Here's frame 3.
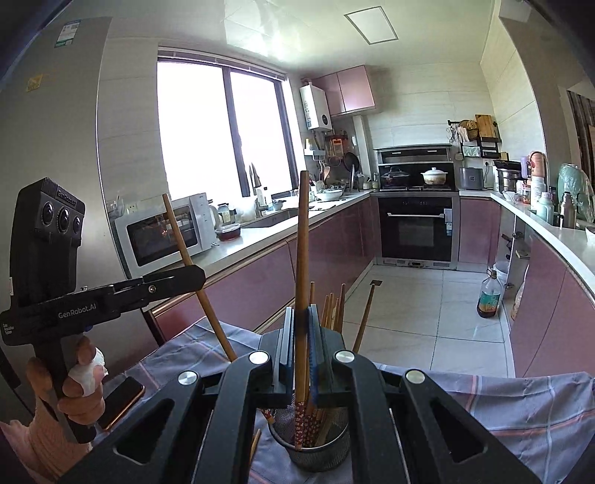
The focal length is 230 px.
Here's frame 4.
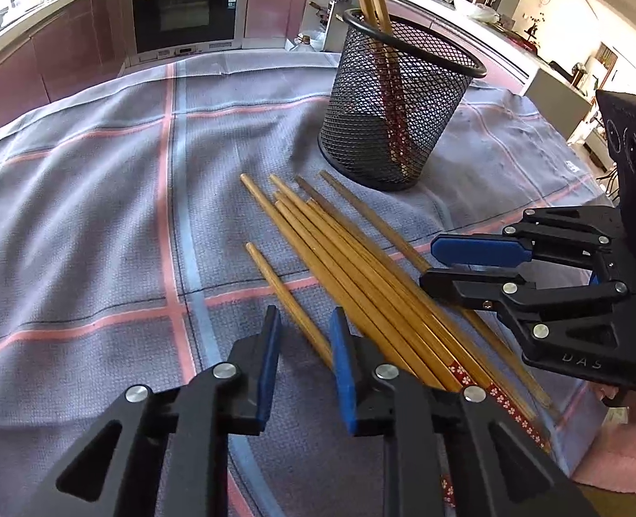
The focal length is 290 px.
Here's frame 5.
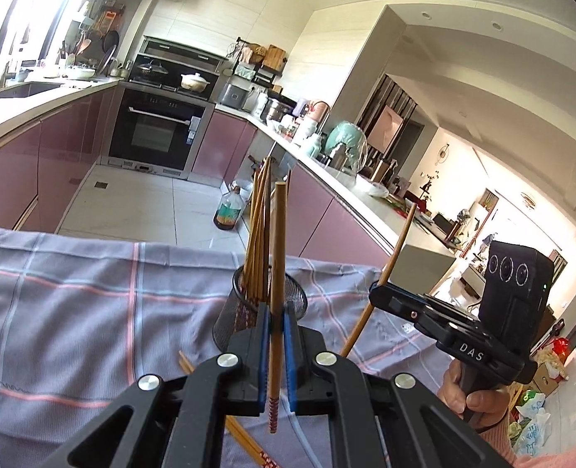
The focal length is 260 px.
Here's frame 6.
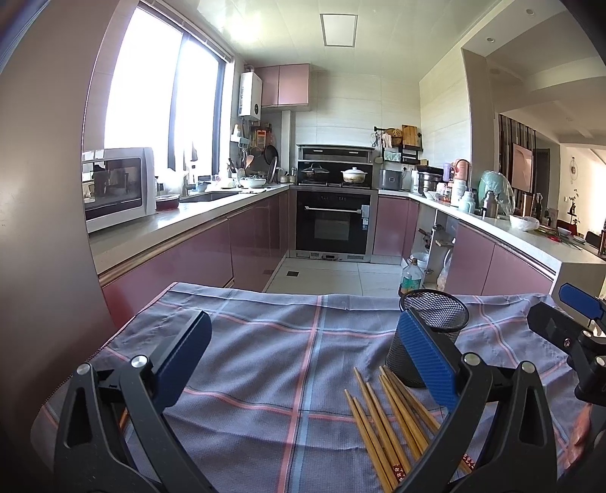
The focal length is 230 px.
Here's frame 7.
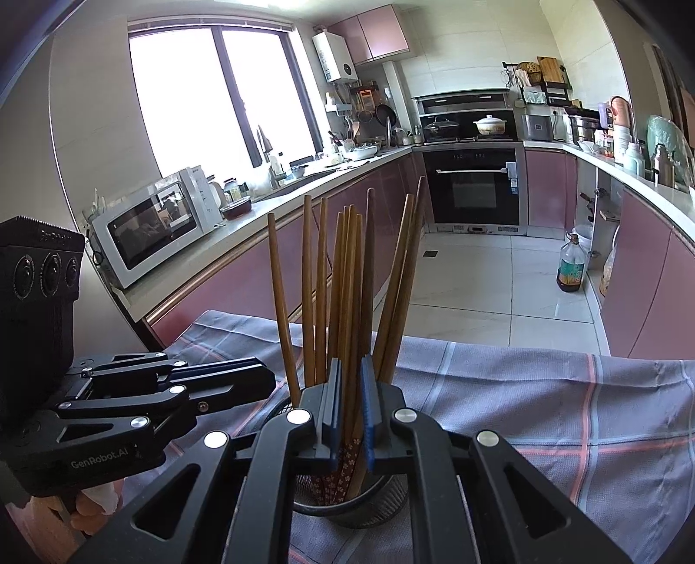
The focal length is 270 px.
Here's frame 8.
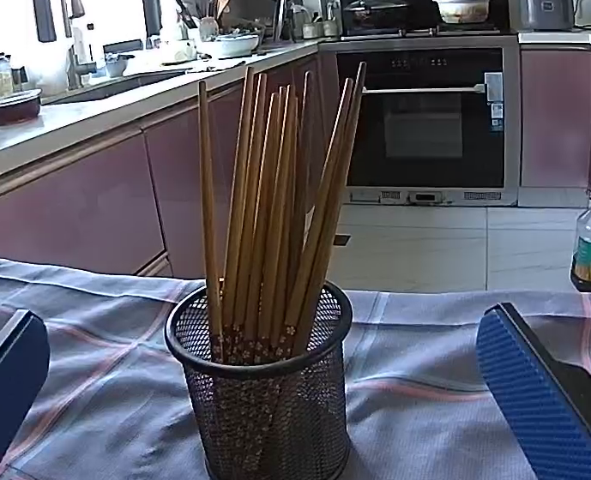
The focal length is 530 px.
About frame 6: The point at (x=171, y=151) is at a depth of 1.42 m.
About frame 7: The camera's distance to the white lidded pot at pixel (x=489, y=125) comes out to 1.54 m.
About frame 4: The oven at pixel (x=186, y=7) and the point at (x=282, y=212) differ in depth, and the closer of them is the point at (x=282, y=212).
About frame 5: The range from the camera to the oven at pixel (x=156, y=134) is 1.91 m.
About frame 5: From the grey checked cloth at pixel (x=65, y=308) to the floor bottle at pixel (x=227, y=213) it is 1.68 m.
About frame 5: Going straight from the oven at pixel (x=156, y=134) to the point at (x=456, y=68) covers 3.02 m.
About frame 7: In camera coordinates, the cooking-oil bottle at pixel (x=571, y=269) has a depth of 1.12 m.
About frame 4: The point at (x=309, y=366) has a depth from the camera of 0.12 m.
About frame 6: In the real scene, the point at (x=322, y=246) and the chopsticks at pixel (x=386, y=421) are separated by 2.33 m, point to point.
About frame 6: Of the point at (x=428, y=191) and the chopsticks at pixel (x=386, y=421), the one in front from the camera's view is the chopsticks at pixel (x=386, y=421).
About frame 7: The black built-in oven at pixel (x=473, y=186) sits 1.81 m from the camera.
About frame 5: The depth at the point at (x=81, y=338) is 0.19 m.
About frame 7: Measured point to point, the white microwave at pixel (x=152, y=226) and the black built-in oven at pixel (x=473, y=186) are 2.09 m apart.
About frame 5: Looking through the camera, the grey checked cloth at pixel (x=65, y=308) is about 0.20 m away.
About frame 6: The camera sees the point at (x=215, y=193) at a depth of 1.62 m.
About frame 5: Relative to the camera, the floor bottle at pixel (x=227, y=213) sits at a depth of 1.85 m.
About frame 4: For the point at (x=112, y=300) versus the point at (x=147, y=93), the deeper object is the point at (x=147, y=93).
